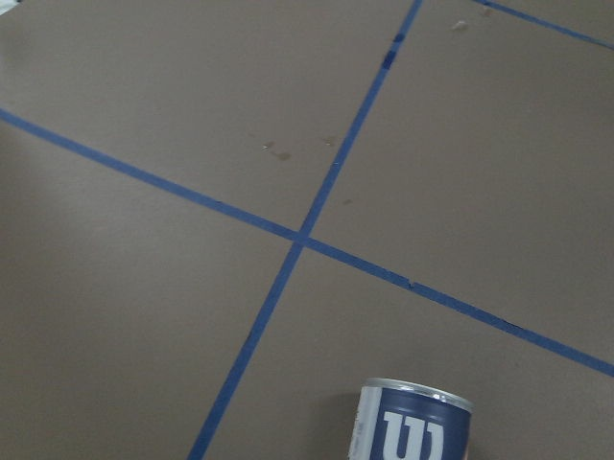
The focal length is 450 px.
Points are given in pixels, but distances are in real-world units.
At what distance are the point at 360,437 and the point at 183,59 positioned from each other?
1.317ft

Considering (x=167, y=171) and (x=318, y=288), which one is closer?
(x=318, y=288)

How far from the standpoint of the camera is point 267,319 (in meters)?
0.36

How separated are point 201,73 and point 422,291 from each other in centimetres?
31.4

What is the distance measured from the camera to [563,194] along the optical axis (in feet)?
1.44

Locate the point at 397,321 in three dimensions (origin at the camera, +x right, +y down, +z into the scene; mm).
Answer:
(75, 75, 371)

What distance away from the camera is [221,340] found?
35.2 centimetres

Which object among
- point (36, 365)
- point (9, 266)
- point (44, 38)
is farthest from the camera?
point (44, 38)

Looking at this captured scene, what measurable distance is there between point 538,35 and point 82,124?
52.4 centimetres

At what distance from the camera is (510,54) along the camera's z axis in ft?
1.70

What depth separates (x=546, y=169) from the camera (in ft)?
1.48

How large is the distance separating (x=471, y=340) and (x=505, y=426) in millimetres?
68

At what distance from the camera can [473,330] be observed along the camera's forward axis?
0.37 m

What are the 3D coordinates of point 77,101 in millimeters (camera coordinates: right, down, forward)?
(-227, -129, 439)

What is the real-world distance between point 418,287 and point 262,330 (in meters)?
0.14

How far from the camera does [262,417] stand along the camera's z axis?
1.087ft

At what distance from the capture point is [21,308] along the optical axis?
1.151 ft

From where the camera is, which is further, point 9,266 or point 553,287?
point 553,287

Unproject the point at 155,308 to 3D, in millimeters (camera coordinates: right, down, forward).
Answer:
(-122, 62, 359)

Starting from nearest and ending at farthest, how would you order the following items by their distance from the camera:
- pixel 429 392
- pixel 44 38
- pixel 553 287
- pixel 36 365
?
pixel 429 392, pixel 36 365, pixel 553 287, pixel 44 38

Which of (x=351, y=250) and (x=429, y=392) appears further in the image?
(x=351, y=250)

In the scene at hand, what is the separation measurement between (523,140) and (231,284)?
1.090 feet

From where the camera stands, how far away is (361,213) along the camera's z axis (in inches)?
16.19
